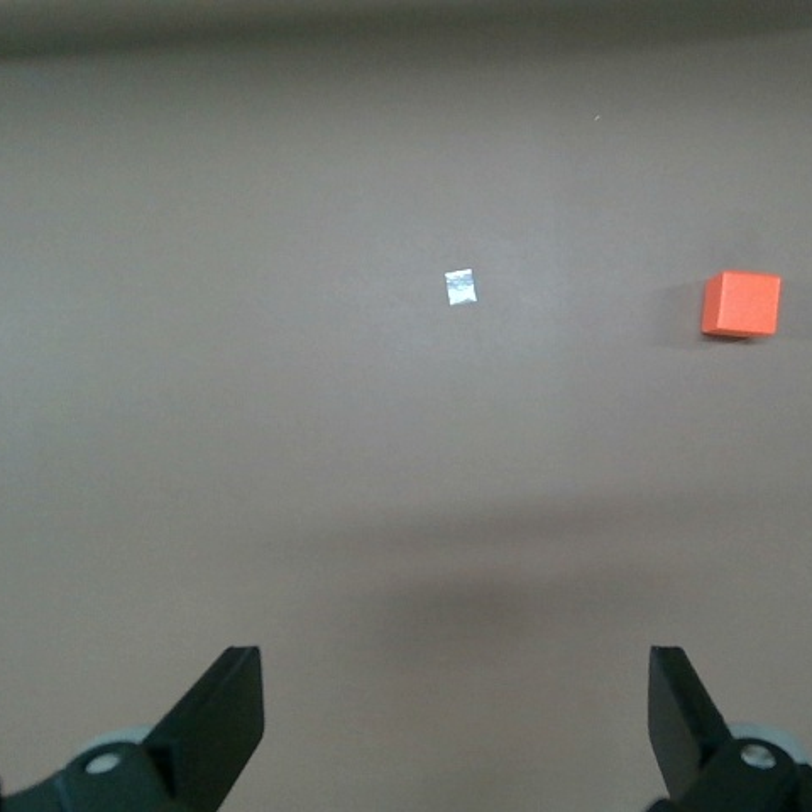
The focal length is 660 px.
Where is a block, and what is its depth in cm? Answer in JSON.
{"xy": [740, 296], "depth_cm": 54.7}
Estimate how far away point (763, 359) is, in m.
0.59
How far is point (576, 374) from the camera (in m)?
0.60
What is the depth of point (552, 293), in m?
0.59
